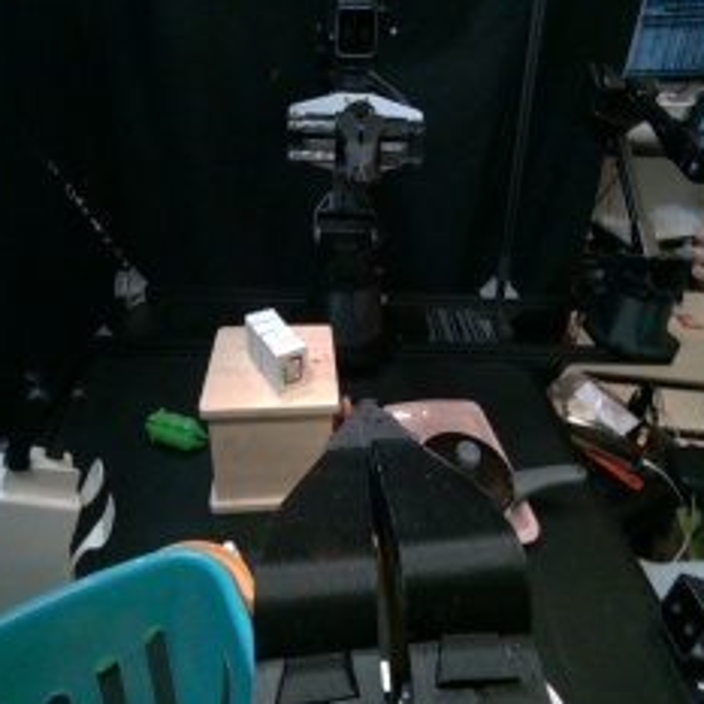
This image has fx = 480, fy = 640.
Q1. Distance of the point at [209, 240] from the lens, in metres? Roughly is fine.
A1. 0.89

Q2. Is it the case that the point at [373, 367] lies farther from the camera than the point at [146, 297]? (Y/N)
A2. N

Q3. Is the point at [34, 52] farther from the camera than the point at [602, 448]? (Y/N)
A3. N

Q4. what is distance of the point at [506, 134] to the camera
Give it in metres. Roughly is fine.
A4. 0.84

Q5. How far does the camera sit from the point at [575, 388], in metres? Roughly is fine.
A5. 1.05

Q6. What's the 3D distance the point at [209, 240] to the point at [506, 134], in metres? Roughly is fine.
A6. 0.56

